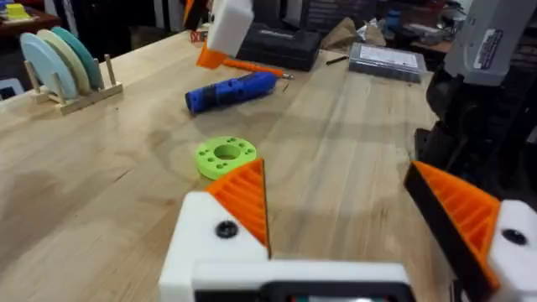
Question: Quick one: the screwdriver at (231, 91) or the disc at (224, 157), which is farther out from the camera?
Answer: The screwdriver is further away.

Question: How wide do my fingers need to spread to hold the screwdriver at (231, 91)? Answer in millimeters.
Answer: It's about 49 millimeters across.

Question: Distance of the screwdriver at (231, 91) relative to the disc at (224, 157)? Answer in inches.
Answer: 6.9 inches or so.

